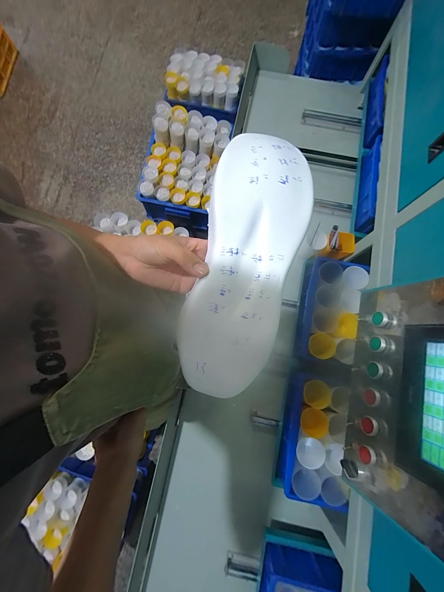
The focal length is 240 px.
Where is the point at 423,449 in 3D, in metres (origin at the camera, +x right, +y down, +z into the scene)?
(0.260, 0.198, 0.304)

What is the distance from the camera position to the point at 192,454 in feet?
2.231

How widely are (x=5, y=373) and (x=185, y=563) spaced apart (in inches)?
31.10

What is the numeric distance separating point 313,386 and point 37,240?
0.598 m

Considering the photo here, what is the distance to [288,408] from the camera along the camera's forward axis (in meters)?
0.642

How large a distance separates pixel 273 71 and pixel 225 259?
102.3 centimetres

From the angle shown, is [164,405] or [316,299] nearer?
[164,405]

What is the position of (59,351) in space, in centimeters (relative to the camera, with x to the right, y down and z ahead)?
(-14.0, 4.8, 20.2)

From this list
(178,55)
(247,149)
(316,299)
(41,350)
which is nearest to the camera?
(41,350)

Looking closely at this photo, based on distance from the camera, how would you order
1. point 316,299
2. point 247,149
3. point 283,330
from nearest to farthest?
point 247,149 < point 316,299 < point 283,330

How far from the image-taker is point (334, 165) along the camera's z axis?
2.708 feet

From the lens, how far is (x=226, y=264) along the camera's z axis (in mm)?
254

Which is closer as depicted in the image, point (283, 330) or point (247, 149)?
point (247, 149)

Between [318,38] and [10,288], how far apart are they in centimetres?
123.4

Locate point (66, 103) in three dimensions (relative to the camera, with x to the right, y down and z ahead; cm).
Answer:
(-95.0, -117.1, 143.5)

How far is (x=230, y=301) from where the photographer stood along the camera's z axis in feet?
0.807

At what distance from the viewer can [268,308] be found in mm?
245

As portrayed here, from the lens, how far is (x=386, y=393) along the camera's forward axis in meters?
0.383

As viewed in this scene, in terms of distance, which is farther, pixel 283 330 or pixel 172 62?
pixel 172 62

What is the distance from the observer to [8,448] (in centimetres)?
15.4

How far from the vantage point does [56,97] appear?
1428 millimetres

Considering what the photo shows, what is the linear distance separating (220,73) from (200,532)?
176.6cm

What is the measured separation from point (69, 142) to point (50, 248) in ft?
5.363
